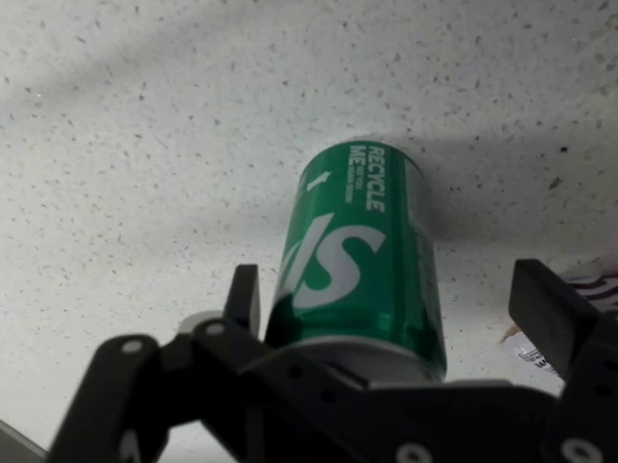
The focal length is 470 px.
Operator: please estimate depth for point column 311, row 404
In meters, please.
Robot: Close to 0.081 meters.
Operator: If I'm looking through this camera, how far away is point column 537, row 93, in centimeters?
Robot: Depth: 18.0 centimeters.
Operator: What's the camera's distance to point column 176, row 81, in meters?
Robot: That's 0.192 meters.
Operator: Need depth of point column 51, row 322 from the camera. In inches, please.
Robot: Point column 51, row 322 sits about 12.8 inches away.
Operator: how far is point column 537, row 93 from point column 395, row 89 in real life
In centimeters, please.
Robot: Estimated: 5.3 centimeters.
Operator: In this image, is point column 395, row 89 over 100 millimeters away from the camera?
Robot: Yes
